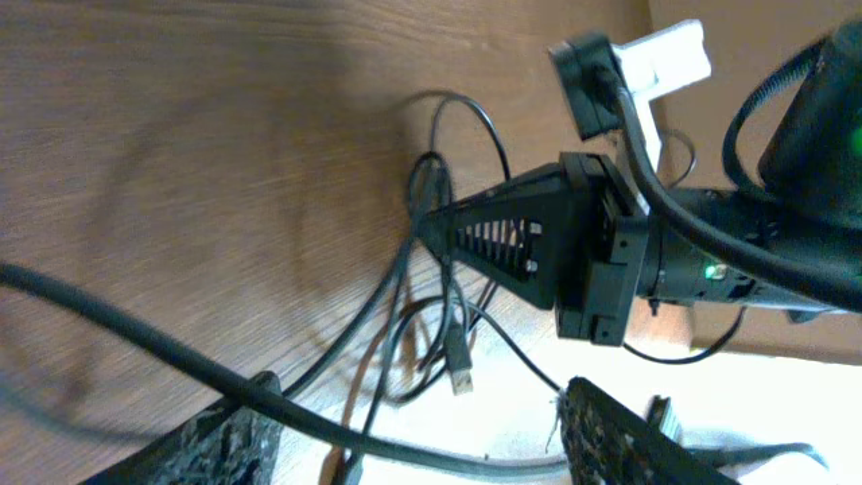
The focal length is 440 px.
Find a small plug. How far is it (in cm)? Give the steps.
Position in the image: (455, 349)
Endpoints: (453, 323), (462, 393)
Span in pixels = sqrt((462 - 453)^2 + (393 - 323)^2) = 71 px
Physical span: about 4.4 cm
Depth = focal length * physical span / span in pixels = 440 * 4.4 / 71 = 27.3 cm
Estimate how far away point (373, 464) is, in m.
0.222
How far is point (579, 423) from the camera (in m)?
0.088
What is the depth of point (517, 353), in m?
0.340
